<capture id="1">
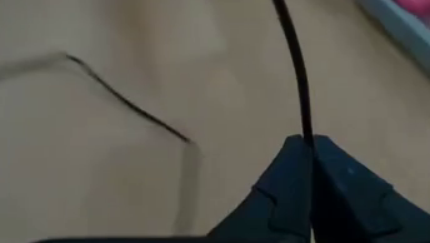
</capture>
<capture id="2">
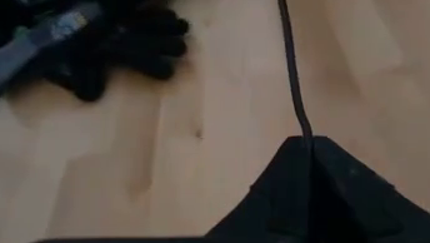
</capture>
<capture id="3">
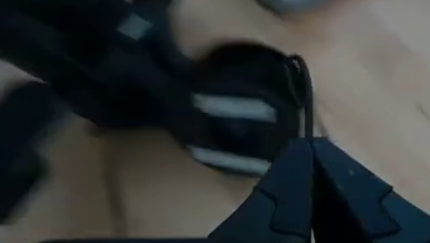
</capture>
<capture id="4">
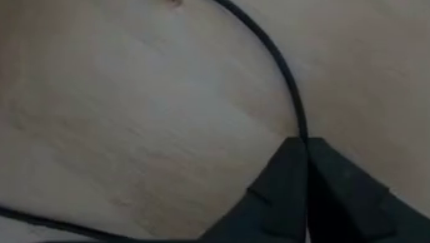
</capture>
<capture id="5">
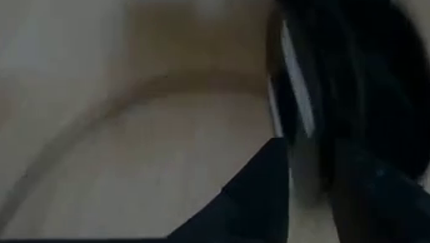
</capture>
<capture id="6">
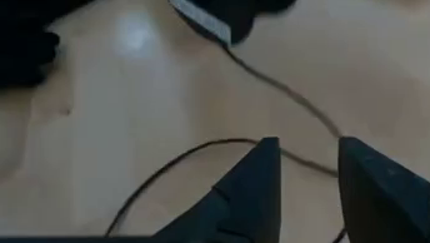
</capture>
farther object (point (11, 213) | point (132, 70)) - Point (132, 70).
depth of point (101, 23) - 47.3 cm.
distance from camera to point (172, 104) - 30.0 cm.
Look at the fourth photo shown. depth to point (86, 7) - 11.3 cm.
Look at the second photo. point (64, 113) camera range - 42.7 cm.
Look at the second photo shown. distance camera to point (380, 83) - 30.2 cm.
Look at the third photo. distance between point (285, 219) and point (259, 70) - 13.4 cm.
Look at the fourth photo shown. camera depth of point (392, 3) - 9.3 cm.
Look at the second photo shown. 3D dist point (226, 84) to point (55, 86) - 20.8 cm.
